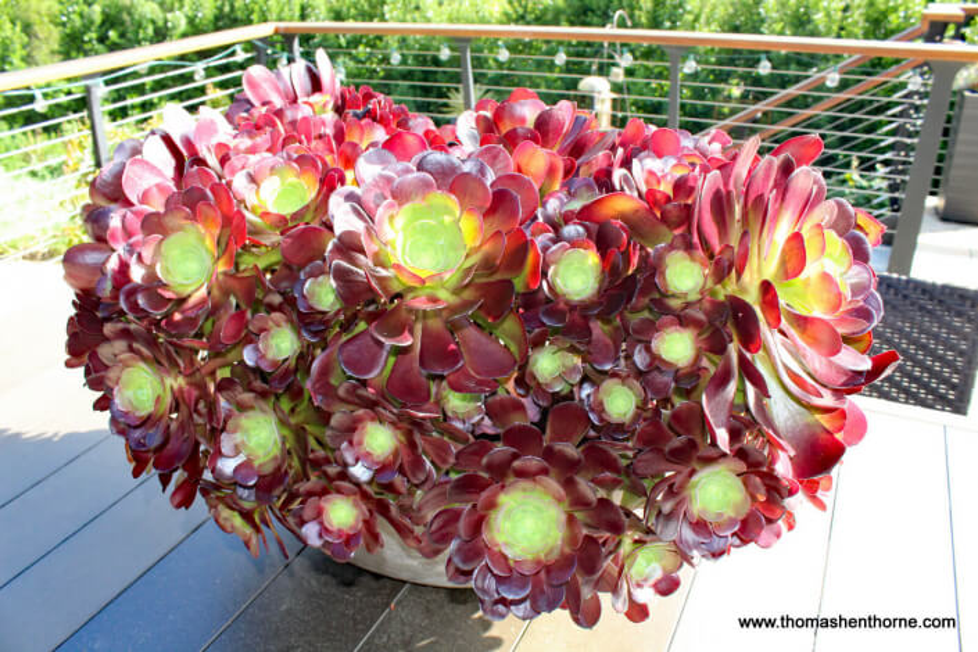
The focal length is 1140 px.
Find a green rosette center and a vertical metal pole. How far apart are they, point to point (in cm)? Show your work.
Green rosette center: at (185, 260), depth ≈ 128.8 cm
Vertical metal pole: at (923, 167), depth ≈ 420.0 cm
Offset in the image plane ≈ 201.7 cm
Depth offset = 420.0 - 128.8 = 291.2 cm
Total distance = sqrt(offset in the image plane^2 + depth offset^2) = sqrt(201.7^2 + 291.2^2) = 354.2 cm
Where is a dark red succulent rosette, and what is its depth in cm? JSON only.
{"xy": [432, 268], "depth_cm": 124.1}
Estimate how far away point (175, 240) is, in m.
1.30
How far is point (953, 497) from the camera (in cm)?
222.6
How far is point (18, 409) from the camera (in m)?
2.70
